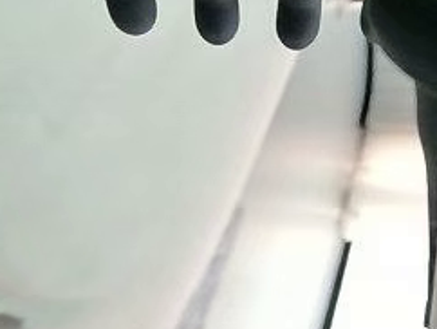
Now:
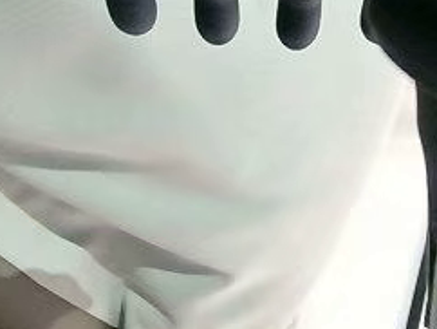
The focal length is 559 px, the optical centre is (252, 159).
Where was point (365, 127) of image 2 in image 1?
[185, 227]
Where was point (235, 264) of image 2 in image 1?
out of view
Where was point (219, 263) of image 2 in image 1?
out of view
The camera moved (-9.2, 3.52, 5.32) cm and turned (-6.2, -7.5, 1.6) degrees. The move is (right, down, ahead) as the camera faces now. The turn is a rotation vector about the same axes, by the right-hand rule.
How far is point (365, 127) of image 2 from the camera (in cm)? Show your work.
Same point in image 1: (185, 227)
Lens distortion: small
Without the rotation = (185, 227) rotated by (6.2, 7.5, -1.6) degrees = (260, 167)
Parallax in x = 260 - 365 = -105 px
Pixels from centre = 260 - 252 = 8 px
Depth = (focal length * move right - pixels from centre * move ahead) / parallax = (559 * (-9.2) - 8 * 5.32) / (-105) = (-5142.8 - 42.56) / (-105) = -5185.36 / (-105) = 49.4 cm
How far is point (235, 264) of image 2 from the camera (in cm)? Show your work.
Same point in image 1: out of view, so can't triangulate
Depth by eye ≈ 44.8 cm
